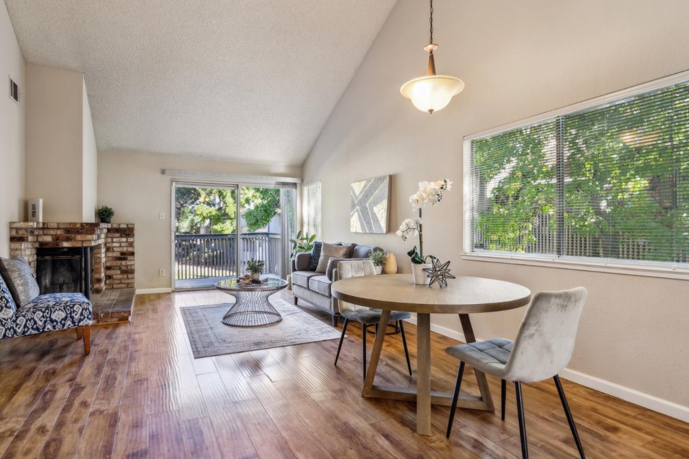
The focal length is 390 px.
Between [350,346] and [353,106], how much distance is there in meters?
3.43

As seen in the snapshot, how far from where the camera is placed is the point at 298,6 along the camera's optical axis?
432cm

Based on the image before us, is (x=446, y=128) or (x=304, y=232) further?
(x=304, y=232)

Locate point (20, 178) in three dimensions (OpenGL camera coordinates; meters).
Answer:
(-3.51, 0.55, -4.02)

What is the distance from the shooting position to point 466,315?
2.65m

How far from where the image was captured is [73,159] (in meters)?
4.40

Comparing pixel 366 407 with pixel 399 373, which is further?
pixel 399 373

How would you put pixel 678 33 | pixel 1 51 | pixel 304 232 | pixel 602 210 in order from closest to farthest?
pixel 678 33 → pixel 602 210 → pixel 1 51 → pixel 304 232

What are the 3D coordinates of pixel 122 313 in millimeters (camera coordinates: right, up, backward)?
(-2550, -963, -4374)

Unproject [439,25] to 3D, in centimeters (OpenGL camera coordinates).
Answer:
(95, 205, -391)

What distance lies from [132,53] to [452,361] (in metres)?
4.74

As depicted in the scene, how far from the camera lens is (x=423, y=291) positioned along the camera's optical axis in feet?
7.68

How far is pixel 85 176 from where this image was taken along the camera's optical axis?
463cm

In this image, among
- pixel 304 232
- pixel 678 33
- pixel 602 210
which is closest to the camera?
pixel 678 33

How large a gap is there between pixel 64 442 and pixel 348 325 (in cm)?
292

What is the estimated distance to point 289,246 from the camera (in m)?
7.31

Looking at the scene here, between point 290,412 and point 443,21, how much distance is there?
375 cm

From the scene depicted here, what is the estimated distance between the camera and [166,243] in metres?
6.39

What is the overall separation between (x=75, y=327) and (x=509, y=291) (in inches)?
145

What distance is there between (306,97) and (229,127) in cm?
133

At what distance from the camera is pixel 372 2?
4.49 m

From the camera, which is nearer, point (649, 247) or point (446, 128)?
point (649, 247)

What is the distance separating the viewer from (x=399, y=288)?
2413mm
